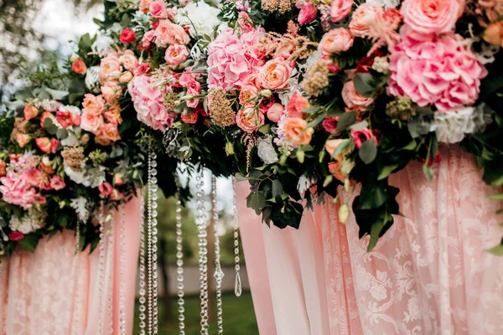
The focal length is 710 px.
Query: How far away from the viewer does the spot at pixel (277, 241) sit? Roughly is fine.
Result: It's 1.6 m away.
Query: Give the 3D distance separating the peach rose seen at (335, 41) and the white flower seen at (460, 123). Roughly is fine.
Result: It's about 0.3 m.
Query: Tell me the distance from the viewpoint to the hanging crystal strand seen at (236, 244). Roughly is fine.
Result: Depth: 1.7 m.
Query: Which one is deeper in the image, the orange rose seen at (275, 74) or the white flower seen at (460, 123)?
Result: The orange rose is further.
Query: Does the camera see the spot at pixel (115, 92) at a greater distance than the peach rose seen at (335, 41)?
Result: yep
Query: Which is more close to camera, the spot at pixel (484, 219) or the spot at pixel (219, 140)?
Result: The nearer one is the spot at pixel (484, 219).
